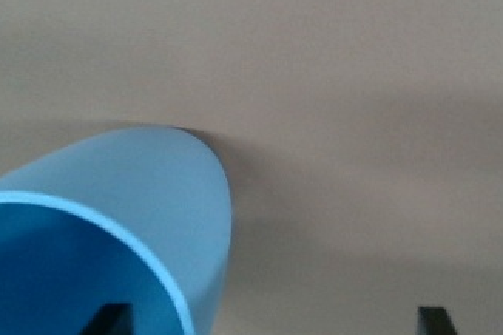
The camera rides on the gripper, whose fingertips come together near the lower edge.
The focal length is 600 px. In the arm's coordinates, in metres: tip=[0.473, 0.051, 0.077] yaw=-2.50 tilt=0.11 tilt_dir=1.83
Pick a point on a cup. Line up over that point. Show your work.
Cup: pixel (68, 295)
Spot straight below the gripper: (298, 216)
Gap right in the image: about -0.075 m
Gap up in the image: about -0.010 m
Image right, in the arm's axes = (cos(yaw), sin(yaw)) = (cos(-2.50), sin(-2.50)) = (-0.801, -0.598)
Image up, in the arm's axes = (-sin(yaw), cos(yaw)) = (0.598, -0.801)
Move = gap right * image right + gap up * image up = -0.075 * (-0.801, -0.598) + (-0.010) * (0.598, -0.801) = (0.054, 0.053) m
Goal = tip + move = (0.473, 0.051) + (0.054, 0.053) = (0.527, 0.104) m
Distance to move = sqrt(0.054^2 + 0.053^2) = 0.076 m
Lined up already (within 0.02 m)? 0.076 >= 0.02, so no
